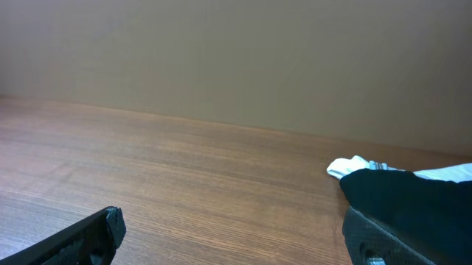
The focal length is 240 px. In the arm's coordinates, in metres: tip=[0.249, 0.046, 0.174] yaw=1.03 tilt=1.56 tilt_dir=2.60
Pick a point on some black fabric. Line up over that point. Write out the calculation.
Black fabric: at (423, 206)
Where the gripper would land: below the image
Gap right in the image ~ 0.283 m
Gap up in the image ~ 0.198 m
Image right, in the arm's axes = (cos(yaw), sin(yaw)) = (cos(1.03), sin(1.03)) = (0.515, 0.857)
Image up, in the arm's axes = (-sin(yaw), cos(yaw)) = (-0.857, 0.515)
Move = gap right * image right + gap up * image up = 0.283 * (0.515, 0.857) + 0.198 * (-0.857, 0.515) = (-0.024, 0.345) m
Goal = tip + move = (0.249, 0.046) + (-0.024, 0.345) = (0.225, 0.391) m
Distance to move = sqrt((-0.024)**2 + 0.345**2) = 0.346 m
Lined up before moving (within 0.02 m)? 0.346 >= 0.02, so no
